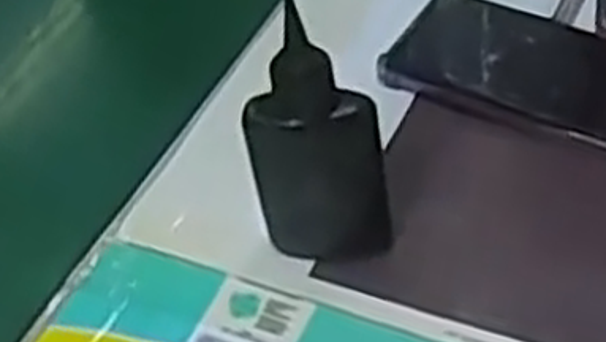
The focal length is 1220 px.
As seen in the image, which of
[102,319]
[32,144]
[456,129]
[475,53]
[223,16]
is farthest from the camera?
[32,144]

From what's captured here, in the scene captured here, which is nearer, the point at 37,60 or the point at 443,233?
the point at 443,233

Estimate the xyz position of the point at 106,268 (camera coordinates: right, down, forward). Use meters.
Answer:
(-0.089, 0.044, 0.567)

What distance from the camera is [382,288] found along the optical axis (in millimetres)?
547

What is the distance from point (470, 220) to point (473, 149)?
0.064 metres

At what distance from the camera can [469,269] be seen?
1.816ft

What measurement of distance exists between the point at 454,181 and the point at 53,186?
678 millimetres

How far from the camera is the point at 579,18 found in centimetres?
65.4

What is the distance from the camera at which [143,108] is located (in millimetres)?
1163

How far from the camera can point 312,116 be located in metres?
0.497

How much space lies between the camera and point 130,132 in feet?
3.893

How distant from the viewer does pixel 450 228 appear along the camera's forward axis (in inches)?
22.21

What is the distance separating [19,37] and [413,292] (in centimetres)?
67.3

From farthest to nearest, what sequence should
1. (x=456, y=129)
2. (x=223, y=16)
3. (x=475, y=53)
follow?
(x=223, y=16), (x=475, y=53), (x=456, y=129)

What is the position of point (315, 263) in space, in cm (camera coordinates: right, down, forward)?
(0.6, 4.2, 55.8)

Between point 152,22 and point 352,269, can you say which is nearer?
point 352,269

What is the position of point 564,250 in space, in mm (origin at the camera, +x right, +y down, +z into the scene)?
(124, 38, 572)

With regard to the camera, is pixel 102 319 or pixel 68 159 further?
pixel 68 159

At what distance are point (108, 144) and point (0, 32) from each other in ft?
0.495

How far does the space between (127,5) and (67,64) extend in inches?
3.72

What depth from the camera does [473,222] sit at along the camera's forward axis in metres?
0.569

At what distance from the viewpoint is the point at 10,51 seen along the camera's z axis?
3.706 feet

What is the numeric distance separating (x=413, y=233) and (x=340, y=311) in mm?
51
